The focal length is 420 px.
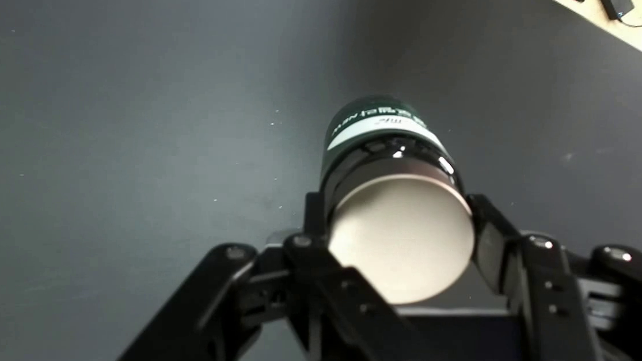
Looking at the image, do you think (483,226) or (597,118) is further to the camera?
(597,118)

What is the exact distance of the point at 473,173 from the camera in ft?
1.422

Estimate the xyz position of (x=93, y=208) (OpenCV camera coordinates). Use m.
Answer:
(-0.224, 0.028, 0.417)

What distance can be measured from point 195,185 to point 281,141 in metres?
0.096

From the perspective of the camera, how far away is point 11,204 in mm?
410

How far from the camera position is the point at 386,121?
0.621 feet

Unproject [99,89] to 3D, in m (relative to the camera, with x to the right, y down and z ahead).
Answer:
(-0.202, -0.083, 0.384)

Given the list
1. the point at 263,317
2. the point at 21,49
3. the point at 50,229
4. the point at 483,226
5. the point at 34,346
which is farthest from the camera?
the point at 34,346

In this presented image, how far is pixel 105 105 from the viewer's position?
1.276 ft

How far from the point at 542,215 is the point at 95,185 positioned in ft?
1.506

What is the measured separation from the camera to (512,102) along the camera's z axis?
0.414 metres

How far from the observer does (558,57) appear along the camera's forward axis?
0.404 metres

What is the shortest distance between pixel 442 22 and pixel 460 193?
275 mm

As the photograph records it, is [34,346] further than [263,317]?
Yes

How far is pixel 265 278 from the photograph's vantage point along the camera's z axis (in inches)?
4.49

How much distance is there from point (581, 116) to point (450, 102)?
0.136 metres

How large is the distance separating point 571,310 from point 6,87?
0.456 m

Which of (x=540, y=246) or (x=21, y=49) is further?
(x=21, y=49)

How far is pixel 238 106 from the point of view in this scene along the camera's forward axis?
397 millimetres

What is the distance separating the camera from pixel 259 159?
0.414 m

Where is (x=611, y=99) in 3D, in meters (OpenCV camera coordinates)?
(0.289, -0.080, 0.419)

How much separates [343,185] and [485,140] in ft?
1.013

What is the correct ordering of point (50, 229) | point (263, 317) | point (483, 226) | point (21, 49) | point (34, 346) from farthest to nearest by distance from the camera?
point (34, 346)
point (50, 229)
point (21, 49)
point (483, 226)
point (263, 317)
